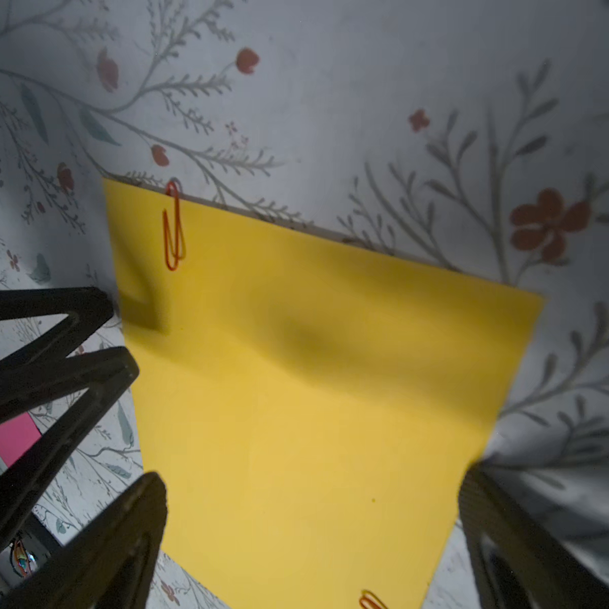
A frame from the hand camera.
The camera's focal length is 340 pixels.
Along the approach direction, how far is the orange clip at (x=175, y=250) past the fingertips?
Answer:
5.4 cm along the approach axis.
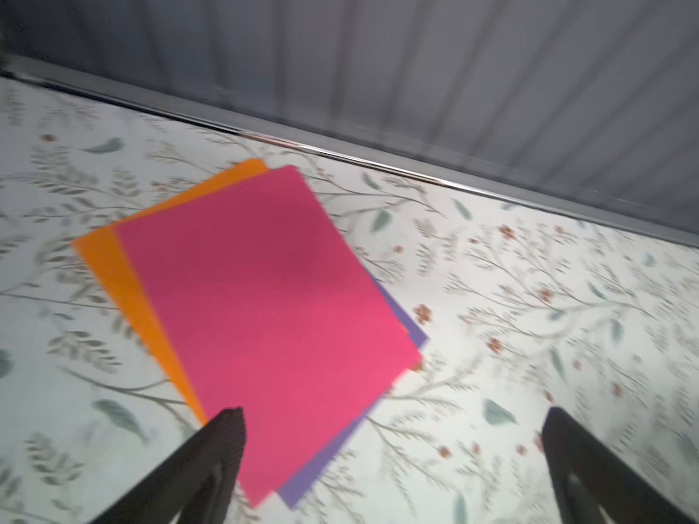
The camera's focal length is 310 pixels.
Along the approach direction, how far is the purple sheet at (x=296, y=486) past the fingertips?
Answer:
5.4 cm along the approach axis.
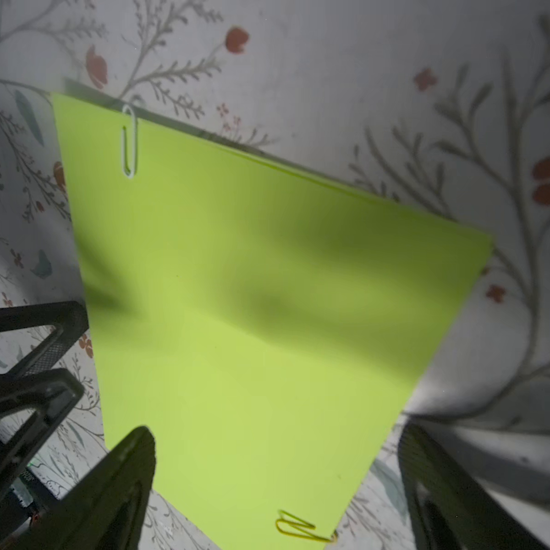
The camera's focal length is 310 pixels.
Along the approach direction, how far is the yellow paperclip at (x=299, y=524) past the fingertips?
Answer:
1.3 cm along the approach axis.
